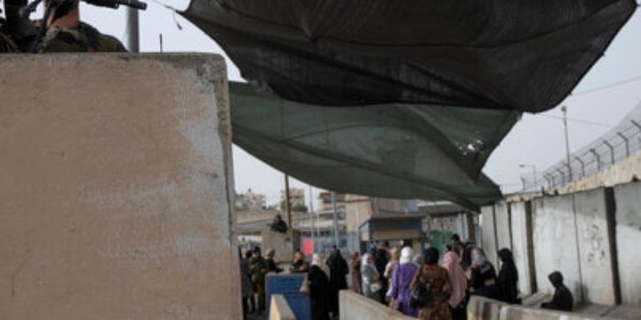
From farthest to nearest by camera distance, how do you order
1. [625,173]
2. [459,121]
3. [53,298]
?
[625,173]
[459,121]
[53,298]

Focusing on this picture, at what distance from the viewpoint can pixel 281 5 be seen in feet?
26.2

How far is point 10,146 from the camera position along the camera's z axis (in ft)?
8.05

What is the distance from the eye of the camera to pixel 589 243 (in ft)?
52.4

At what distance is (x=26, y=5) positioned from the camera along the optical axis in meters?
3.30

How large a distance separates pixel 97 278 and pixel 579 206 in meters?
14.8

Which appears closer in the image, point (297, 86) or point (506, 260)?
point (297, 86)

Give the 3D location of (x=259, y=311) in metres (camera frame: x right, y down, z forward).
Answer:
(-1.64, 4.07, 25.29)

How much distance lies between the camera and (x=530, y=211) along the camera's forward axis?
19132 mm

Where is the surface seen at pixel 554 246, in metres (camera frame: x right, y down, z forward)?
(4.36, 1.61, 17.74)

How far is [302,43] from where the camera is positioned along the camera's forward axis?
30.8 feet

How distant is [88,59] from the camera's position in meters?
2.52

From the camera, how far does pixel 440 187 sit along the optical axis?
16.1 meters

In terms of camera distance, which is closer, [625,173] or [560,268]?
[560,268]

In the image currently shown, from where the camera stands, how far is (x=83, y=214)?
247cm

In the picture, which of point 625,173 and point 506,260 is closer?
point 506,260

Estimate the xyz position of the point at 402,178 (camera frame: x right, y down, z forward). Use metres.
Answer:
(1.35, 0.30, 15.66)

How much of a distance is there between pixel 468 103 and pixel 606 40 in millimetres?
2036

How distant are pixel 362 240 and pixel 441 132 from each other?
61.0ft

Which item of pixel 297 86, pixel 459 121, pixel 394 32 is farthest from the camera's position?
pixel 459 121

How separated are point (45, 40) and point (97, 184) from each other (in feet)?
3.70

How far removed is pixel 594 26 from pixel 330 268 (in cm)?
1330

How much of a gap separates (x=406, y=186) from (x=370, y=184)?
0.67 m
